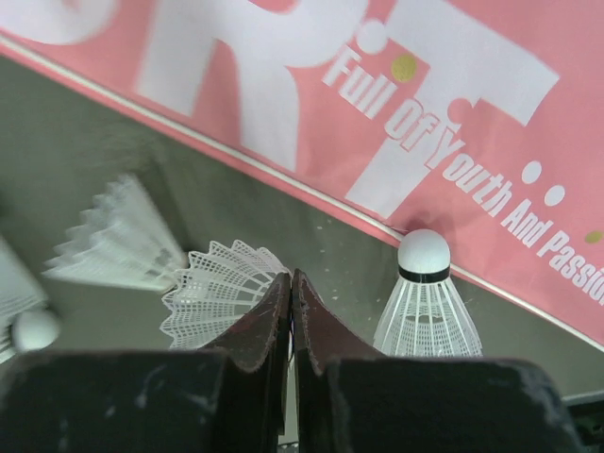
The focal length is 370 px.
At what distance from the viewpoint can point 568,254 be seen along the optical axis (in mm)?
212

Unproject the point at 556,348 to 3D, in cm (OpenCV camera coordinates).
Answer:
(18.0, 8.4, 25.8)

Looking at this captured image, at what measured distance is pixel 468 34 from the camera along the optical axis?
15.9 cm

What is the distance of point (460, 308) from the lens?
19.7 centimetres

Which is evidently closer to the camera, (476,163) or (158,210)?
(476,163)

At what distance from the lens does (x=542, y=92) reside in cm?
16.9

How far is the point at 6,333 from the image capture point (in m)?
0.230

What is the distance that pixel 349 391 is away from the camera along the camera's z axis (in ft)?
0.105

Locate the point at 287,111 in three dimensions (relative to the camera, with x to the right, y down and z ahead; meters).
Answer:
(-0.007, -0.056, 0.177)

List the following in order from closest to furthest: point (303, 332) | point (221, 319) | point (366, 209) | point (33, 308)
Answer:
point (303, 332) → point (221, 319) → point (366, 209) → point (33, 308)

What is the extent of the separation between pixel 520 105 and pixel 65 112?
0.229 meters

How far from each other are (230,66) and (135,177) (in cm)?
8.8

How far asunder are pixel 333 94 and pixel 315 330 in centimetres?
12.0

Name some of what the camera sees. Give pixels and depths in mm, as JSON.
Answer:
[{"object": "white shuttlecock", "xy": [212, 293], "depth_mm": 181}]

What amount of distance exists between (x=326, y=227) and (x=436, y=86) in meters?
0.096

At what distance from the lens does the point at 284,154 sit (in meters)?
0.189

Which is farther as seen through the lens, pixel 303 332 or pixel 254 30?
pixel 254 30

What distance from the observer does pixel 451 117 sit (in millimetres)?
172
